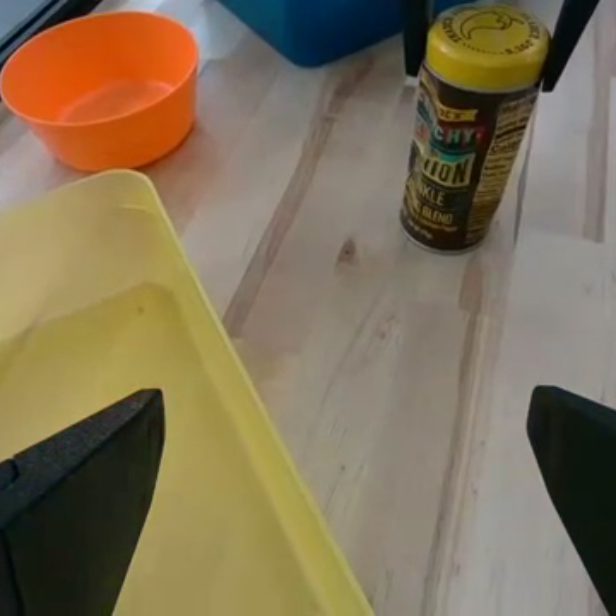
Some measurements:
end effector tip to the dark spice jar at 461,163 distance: 0.169 m
